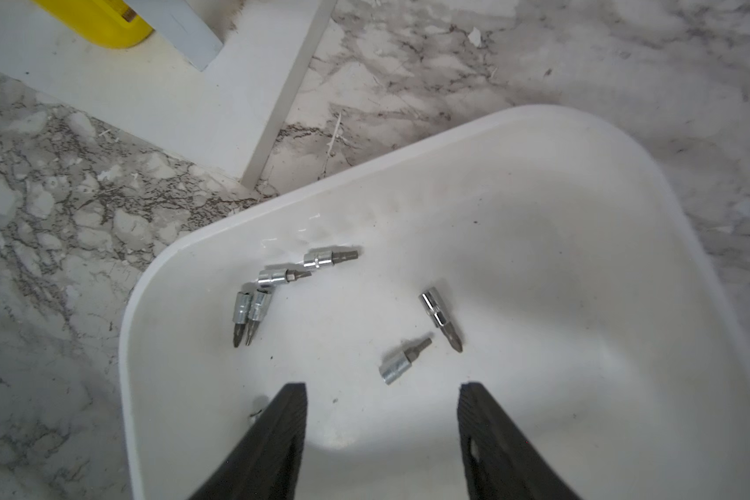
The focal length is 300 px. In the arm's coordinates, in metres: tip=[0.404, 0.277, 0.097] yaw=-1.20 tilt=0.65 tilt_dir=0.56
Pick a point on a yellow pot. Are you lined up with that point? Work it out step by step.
Yellow pot: at (84, 10)
Going straight down, the gripper lands at: (396, 351)
Error right in the picture ≈ -0.191 m
Error up in the picture ≈ 0.195 m
Picture right, in the arm's axes = (cos(yaw), sin(yaw)) = (cos(-1.20), sin(-1.20)) = (0.362, -0.932)
Picture up, in the arm's axes = (-sin(yaw), cos(yaw)) = (0.932, 0.362)
Move = error right · picture right + error up · picture up = -0.191 · (0.362, -0.932) + 0.195 · (0.932, 0.362) = (0.113, 0.249) m
Target = tip + move = (0.404, 0.277) + (0.113, 0.249) = (0.517, 0.526) m
Distance to move = √(0.113² + 0.249²) = 0.273 m
Lined up (within 0.02 m)? 0.273 ≥ 0.02, so no
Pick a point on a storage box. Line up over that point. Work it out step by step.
Storage box: at (180, 256)
Going straight down, the gripper lands at: (396, 351)
Error right in the picture ≈ -0.100 m
Error up in the picture ≈ 0.049 m
Picture right, in the arm's axes = (cos(yaw), sin(yaw)) = (cos(-1.20), sin(-1.20)) = (0.362, -0.932)
Picture up, in the arm's axes = (-sin(yaw), cos(yaw)) = (0.932, 0.362)
Move = error right · picture right + error up · picture up = -0.100 · (0.362, -0.932) + 0.049 · (0.932, 0.362) = (0.009, 0.111) m
Target = tip + move = (0.404, 0.277) + (0.009, 0.111) = (0.413, 0.388) m
Distance to move = √(0.009² + 0.111²) = 0.111 m
Already lined up (within 0.02 m)? 0.111 ≥ 0.02, so no
